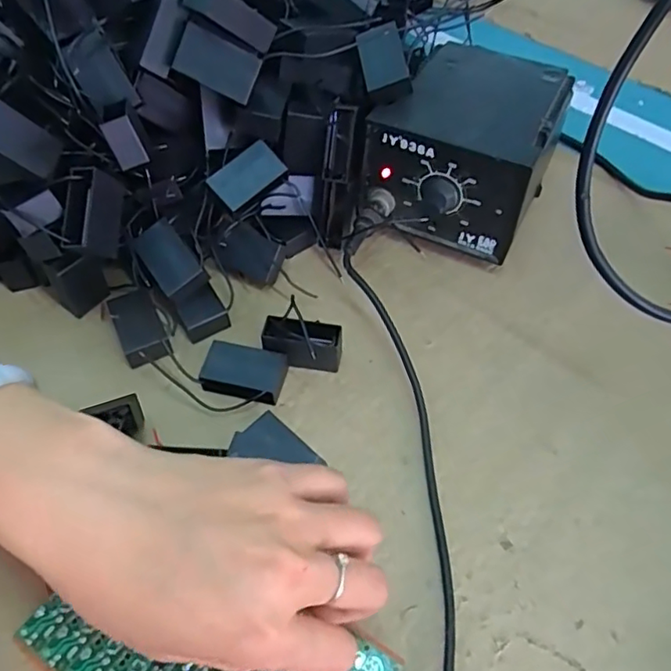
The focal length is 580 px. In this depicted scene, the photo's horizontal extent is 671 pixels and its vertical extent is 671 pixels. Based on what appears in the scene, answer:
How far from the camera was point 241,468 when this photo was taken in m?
0.230

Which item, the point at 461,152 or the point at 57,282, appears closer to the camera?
the point at 461,152

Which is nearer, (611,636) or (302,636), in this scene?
(302,636)

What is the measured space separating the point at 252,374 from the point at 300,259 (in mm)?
114

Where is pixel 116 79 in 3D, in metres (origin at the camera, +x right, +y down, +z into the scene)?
(-0.137, -0.160, 0.360)

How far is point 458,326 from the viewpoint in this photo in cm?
39.1

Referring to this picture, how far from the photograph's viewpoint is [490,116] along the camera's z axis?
377 millimetres

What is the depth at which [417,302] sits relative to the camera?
40.6 centimetres

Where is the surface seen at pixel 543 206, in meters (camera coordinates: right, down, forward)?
(0.159, -0.098, 0.441)

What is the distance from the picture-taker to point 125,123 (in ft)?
1.074

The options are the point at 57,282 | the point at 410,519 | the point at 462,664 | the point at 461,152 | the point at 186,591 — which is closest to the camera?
the point at 186,591

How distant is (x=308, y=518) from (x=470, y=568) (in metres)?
0.119

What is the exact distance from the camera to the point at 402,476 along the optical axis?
33.1 cm

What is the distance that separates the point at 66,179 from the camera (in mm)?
337

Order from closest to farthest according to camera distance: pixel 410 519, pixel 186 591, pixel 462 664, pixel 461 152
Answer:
1. pixel 186 591
2. pixel 462 664
3. pixel 410 519
4. pixel 461 152

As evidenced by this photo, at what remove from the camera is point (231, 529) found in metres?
0.210

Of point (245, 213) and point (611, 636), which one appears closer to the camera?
point (611, 636)

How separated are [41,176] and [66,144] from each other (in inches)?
1.11

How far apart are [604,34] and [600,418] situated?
21.61 inches

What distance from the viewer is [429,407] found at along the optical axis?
354 mm

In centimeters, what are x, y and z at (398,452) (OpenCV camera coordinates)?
(3.7, 6.9, 33.9)

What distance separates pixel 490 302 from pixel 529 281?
1.34 inches

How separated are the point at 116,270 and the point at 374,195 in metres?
0.195
